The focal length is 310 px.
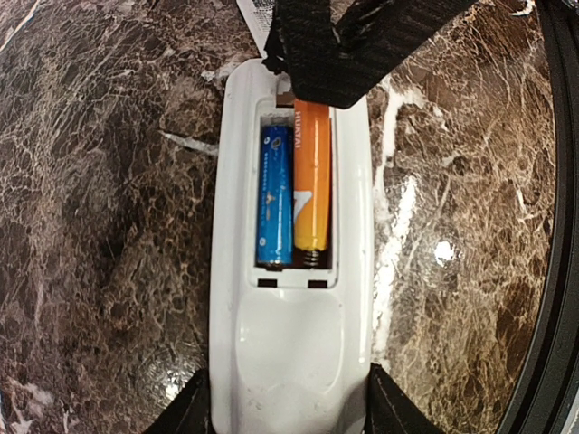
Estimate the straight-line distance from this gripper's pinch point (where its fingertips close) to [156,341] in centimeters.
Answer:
4.8

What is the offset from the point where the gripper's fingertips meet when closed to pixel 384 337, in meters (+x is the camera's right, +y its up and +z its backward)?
(0.034, 0.012, -0.008)

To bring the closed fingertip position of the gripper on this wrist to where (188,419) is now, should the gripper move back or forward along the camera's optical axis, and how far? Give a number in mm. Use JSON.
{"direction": "back", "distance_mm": 27}

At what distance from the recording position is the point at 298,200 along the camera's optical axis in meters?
0.085

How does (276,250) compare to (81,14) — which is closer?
(276,250)

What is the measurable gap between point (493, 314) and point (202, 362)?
0.115m

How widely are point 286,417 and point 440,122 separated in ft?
0.409

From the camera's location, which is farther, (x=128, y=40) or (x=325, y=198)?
(x=128, y=40)

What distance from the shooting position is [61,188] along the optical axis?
0.347 ft

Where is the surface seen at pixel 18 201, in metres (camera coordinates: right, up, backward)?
(-0.118, 0.008, -0.104)

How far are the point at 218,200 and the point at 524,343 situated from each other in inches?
5.56

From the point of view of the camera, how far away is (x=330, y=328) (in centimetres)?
8.0

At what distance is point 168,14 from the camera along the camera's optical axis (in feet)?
0.404

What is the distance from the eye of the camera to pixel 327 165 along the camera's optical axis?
0.085 m

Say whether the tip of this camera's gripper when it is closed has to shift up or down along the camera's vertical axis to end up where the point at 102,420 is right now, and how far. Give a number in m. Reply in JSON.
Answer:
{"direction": "down", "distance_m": 0.026}

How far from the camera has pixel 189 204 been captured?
0.107m

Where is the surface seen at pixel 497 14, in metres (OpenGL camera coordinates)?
(0.139, 0.132, -0.136)

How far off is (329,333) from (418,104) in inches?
3.92

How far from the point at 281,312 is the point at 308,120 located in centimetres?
5.3

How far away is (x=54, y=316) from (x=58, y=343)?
11 mm

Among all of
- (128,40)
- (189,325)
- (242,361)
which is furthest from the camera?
(128,40)

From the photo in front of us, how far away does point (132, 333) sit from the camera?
0.097 m

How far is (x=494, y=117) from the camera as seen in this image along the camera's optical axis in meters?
0.119

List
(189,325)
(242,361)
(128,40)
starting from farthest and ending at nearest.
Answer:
(128,40) → (189,325) → (242,361)

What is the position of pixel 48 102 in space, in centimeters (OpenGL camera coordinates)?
(-11.2, 5.6, -11.3)

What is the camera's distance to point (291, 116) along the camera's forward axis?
91 millimetres
